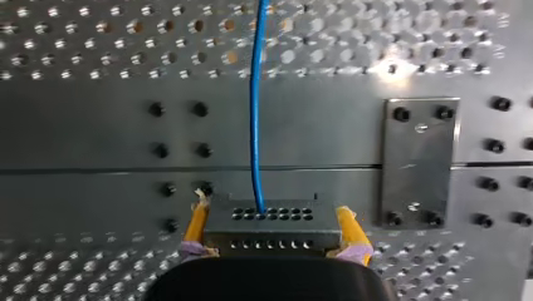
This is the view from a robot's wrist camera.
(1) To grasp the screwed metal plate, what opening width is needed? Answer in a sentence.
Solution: To grasp the screwed metal plate, the gripper must open about 0.050 m.
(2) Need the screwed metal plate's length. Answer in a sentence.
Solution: The real-world length of the screwed metal plate comes to approximately 0.098 m.
